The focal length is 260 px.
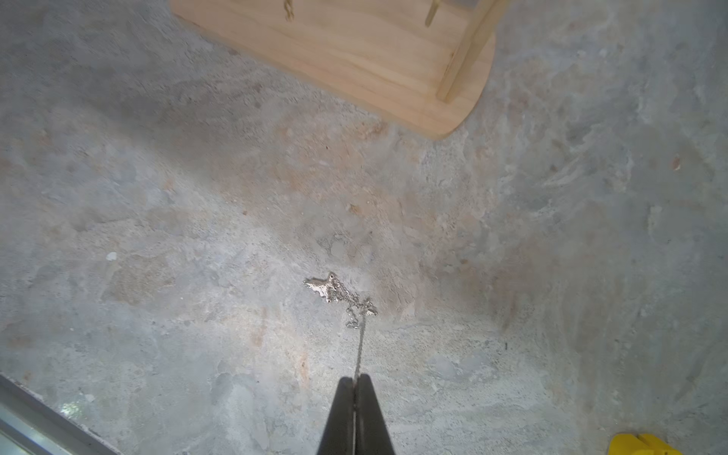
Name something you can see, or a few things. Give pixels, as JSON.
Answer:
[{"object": "necklace", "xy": [338, 292]}]

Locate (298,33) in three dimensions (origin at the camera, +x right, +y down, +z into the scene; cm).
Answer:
(-4.3, -15.2, 20.1)

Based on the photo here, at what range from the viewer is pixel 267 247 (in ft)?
0.68

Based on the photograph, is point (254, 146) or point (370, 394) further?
point (254, 146)

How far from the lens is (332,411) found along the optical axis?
7.5 cm

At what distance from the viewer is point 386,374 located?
0.654 ft

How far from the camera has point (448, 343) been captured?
0.20 meters

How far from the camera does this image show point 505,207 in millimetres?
199

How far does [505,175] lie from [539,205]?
0.110 ft

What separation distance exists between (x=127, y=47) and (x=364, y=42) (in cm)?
20.4

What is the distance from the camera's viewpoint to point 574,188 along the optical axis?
196 mm

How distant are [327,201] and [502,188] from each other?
0.14m

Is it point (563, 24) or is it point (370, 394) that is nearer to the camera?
point (370, 394)

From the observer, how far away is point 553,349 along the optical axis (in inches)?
7.61

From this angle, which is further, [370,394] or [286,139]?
[286,139]

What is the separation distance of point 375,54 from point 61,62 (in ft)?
0.89

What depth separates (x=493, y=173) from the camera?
0.20m

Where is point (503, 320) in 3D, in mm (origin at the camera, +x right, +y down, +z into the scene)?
(116, 57, 196)
